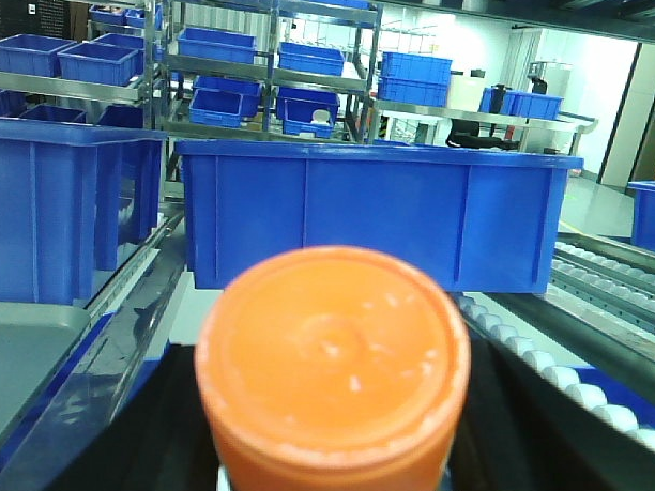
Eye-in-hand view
(1) Estimate how far pixel [59, 216] lies from the blue bin at pixel [380, 218] in the physical scene.
Solution: ~33.0 cm
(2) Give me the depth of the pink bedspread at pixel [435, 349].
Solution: Not in view
